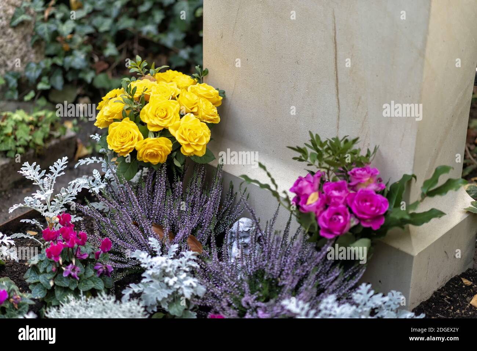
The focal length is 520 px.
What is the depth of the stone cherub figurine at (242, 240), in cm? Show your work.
Opposite edges: (243, 217), (235, 259)
Physical size ≈ 22.0 cm
Size in the image = √((243 − 235)² + (259 − 217)²) = 43 px
Depth = focal length × physical size ÷ size in the image = 520 × 22.0 ÷ 43 = 266.0 cm
